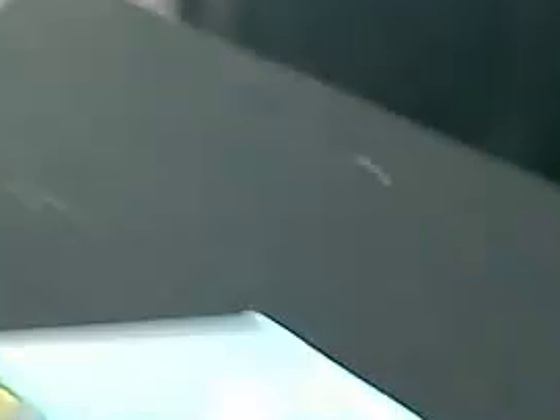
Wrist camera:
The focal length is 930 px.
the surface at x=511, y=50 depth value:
0.754 meters.
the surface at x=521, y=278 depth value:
0.455 meters.
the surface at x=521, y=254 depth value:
0.468 meters.
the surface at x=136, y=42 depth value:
0.577 meters.
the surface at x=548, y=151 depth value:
0.818 meters.
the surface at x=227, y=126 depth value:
0.523 meters.
